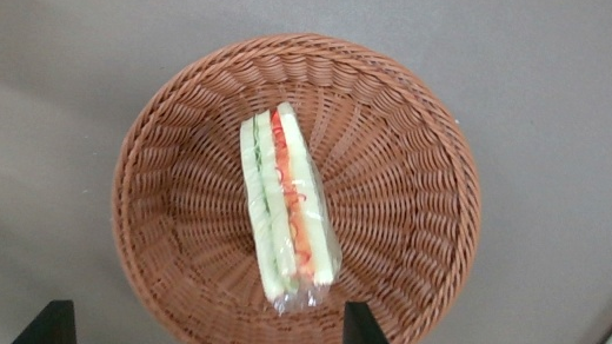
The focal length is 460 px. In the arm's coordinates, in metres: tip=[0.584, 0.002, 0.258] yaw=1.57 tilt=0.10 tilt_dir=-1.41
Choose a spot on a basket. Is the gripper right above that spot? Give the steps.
Basket: at (400, 152)
Spot straight below the gripper: (252, 189)
Gap right in the image ≈ 0.121 m
Gap up in the image ≈ 0.016 m
Image right, in the arm's axes = (cos(yaw), sin(yaw)) = (cos(1.57), sin(1.57)) = (0.001, 1.000)
Image up, in the arm's axes = (-sin(yaw), cos(yaw)) = (-1.000, 0.001)
Move = gap right · image right + gap up · image up = 0.121 · (0.001, 1.000) + 0.016 · (-1.000, 0.001) = (-0.016, 0.121) m
New position = tip + move = (0.584, 0.002) + (-0.016, 0.121) = (0.568, 0.123) m
Distance to move = √((-0.016)² + 0.121²) = 0.122 m
Lined up (within 0.02 m)? 0.122 ≥ 0.02, so no
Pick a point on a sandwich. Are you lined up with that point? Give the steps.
Sandwich: at (287, 212)
Spot straight below the gripper: (252, 189)
Gap right in the image ≈ 0.026 m
Gap up in the image ≈ -0.012 m
Image right, in the arm's axes = (cos(yaw), sin(yaw)) = (cos(1.57), sin(1.57)) = (0.001, 1.000)
Image up, in the arm's axes = (-sin(yaw), cos(yaw)) = (-1.000, 0.001)
Move = gap right · image right + gap up · image up = 0.026 · (0.001, 1.000) + (-0.012) · (-1.000, 0.001) = (0.012, 0.026) m
New position = tip + move = (0.584, 0.002) + (0.012, 0.026) = (0.596, 0.028) m
Distance to move = √(0.012² + 0.026²) = 0.029 m
Lined up (within 0.02 m)? 0.029 ≥ 0.02, so no
